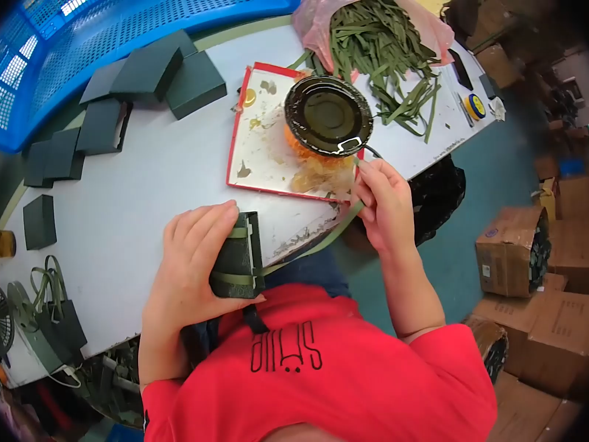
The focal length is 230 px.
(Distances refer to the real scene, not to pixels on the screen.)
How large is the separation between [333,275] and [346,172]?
0.251m

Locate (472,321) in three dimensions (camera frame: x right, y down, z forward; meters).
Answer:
(1.257, 0.702, 1.099)

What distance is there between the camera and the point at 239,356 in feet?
0.755

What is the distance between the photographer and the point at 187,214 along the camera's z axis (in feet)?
0.753

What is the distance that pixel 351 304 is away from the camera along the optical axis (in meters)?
0.418

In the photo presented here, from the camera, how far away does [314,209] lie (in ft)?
1.099

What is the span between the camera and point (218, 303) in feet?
0.737

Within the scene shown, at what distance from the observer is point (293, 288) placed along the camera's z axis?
42.6 cm

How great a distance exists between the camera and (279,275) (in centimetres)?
44.5

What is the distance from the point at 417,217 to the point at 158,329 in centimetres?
103.9

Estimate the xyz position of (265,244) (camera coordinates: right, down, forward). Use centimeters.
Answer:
(-4.1, 3.3, 32.0)

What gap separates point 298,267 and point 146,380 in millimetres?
367

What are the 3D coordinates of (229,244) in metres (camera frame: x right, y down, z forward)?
(-0.068, 0.024, 0.227)

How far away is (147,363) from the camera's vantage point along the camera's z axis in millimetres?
226

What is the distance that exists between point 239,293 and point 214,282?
3.1 centimetres

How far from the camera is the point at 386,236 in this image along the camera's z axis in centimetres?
24.9

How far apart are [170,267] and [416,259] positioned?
0.945 ft
